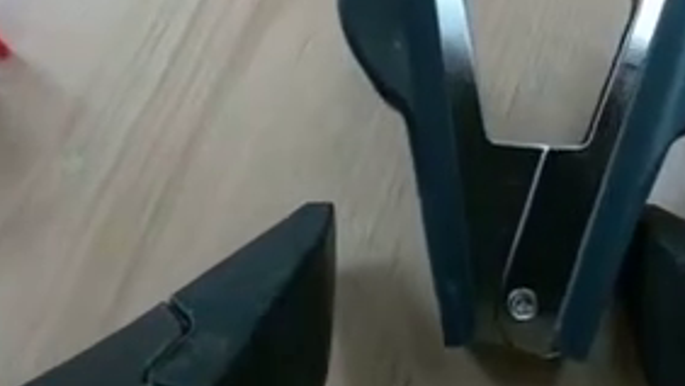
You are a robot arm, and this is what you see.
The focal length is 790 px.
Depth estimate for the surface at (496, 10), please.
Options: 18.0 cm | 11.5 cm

11.5 cm

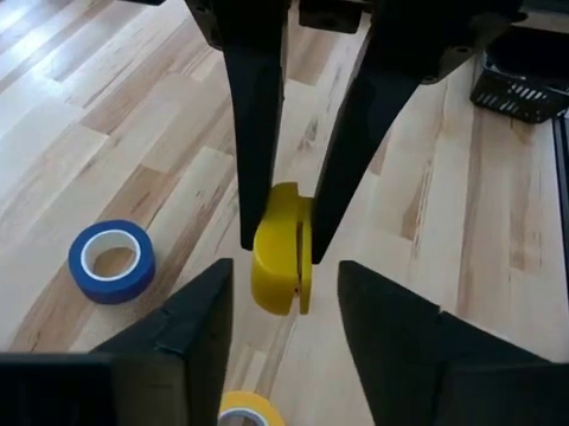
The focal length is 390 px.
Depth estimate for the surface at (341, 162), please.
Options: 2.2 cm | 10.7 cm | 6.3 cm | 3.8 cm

10.7 cm

